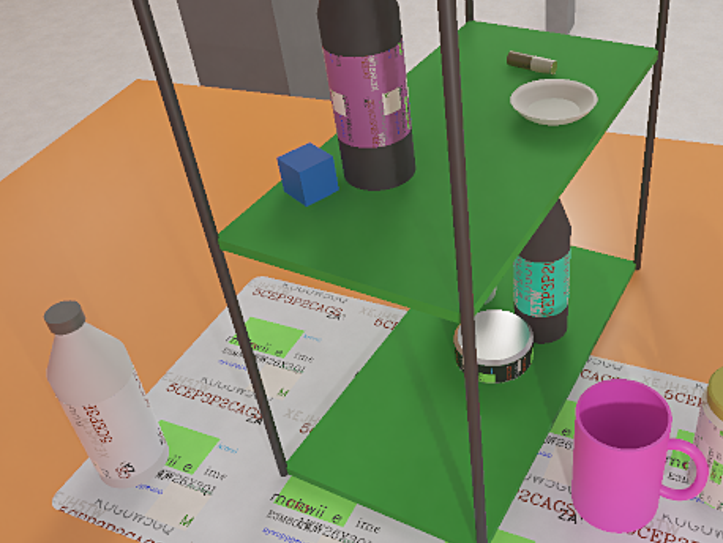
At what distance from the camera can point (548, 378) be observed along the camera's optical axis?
33.63 inches

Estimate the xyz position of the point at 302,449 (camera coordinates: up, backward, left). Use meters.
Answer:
(-0.176, -0.829, 0.058)

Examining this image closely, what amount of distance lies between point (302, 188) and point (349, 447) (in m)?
0.296

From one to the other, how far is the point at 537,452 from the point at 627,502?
0.121 m

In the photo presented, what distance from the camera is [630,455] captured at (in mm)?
644

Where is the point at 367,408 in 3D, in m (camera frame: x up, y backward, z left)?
(-0.142, -0.858, -0.006)

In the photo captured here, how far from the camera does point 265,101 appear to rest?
144.7 centimetres

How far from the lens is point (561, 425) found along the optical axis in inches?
32.11

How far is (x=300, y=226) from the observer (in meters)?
0.640

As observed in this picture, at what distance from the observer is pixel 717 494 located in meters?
0.698

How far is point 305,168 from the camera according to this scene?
0.644m

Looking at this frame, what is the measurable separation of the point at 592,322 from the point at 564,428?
0.151 m

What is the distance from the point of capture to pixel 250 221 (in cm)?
65.3

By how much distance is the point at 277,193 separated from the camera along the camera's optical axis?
2.231ft

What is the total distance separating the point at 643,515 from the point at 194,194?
1.522 feet

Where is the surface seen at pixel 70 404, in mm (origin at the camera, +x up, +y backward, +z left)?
(-118, -764, 255)

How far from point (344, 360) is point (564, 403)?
0.249m
